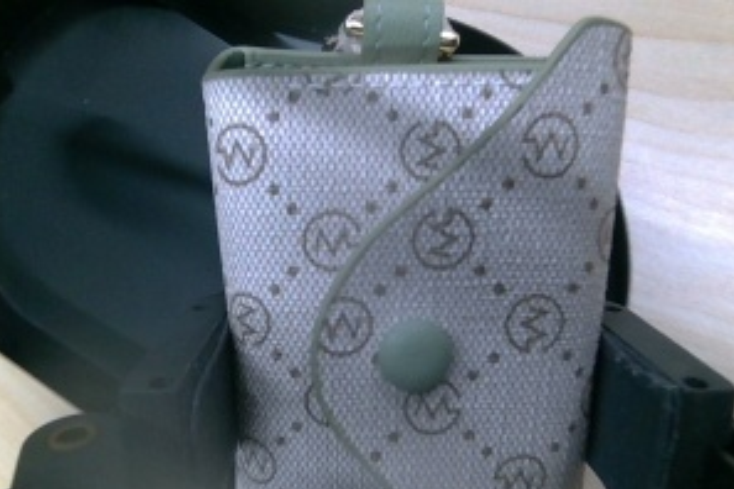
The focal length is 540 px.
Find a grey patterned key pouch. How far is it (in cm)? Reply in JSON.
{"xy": [413, 169], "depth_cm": 7.1}
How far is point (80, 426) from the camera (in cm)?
6.8
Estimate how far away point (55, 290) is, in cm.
23.4
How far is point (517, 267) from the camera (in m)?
0.073
